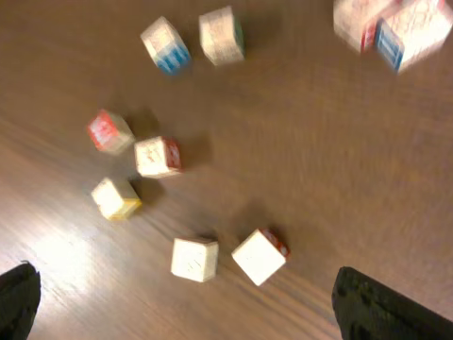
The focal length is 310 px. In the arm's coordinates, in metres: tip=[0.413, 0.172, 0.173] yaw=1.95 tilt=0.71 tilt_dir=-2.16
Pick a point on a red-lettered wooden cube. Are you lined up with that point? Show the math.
Red-lettered wooden cube: pixel (109, 130)
Where the gripper would land if it went straight down: (276, 240)
Error right in the image ≈ -0.161 m
Error up in the image ≈ 0.104 m
Image right, in the arm's axes = (cos(yaw), sin(yaw)) = (cos(1.95), sin(1.95)) = (-0.370, 0.929)
Image up, in the arm's axes = (-sin(yaw), cos(yaw)) = (-0.929, -0.370)
Move = error right × image right + error up × image up = -0.161 × (-0.370, 0.929) + 0.104 × (-0.929, -0.370) = (-0.037, -0.188) m
Goal = tip + move = (0.413, 0.172) + (-0.037, -0.188) = (0.376, -0.016) m
Length of the move = √((-0.037)² + (-0.188)²) = 0.192 m
Lined up (within 0.02 m)? 0.192 ≥ 0.02, so no
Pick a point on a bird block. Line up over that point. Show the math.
Bird block: pixel (261, 254)
Where the gripper would land if it went straight down: (276, 240)
Error right in the image ≈ -0.009 m
Error up in the image ≈ -0.009 m
Image right, in the arm's axes = (cos(yaw), sin(yaw)) = (cos(1.95), sin(1.95)) = (-0.370, 0.929)
Image up, in the arm's axes = (-sin(yaw), cos(yaw)) = (-0.929, -0.370)
Move = error right × image right + error up × image up = -0.009 × (-0.370, 0.929) + (-0.009) × (-0.929, -0.370) = (0.012, -0.005) m
Goal = tip + move = (0.413, 0.172) + (0.012, -0.005) = (0.425, 0.167) m
Length of the move = √(0.012² + (-0.005)²) = 0.013 m
Lined up to begin with (within 0.02 m)? 0.013 < 0.02, so yes
